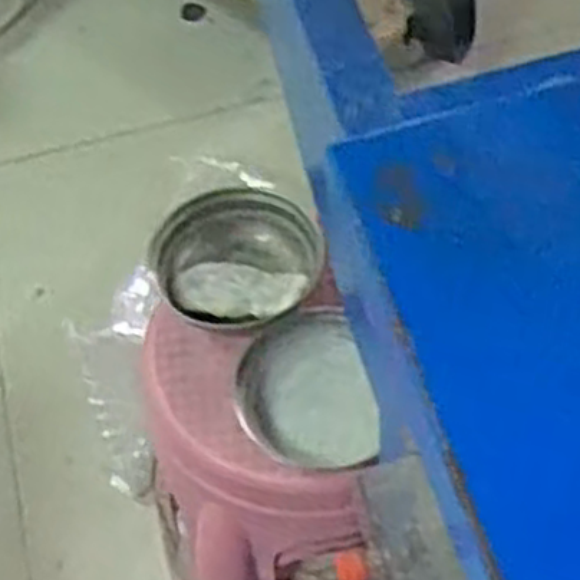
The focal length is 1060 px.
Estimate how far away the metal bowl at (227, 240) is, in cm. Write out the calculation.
Endpoints: (147, 259), (326, 259)
Real span ≈ 16.3 cm
Span in pixels = 326 − 147 = 179 px
Depth = focal length × real span / span in pixels = 1060 × 16.3 / 179 = 96.5 cm
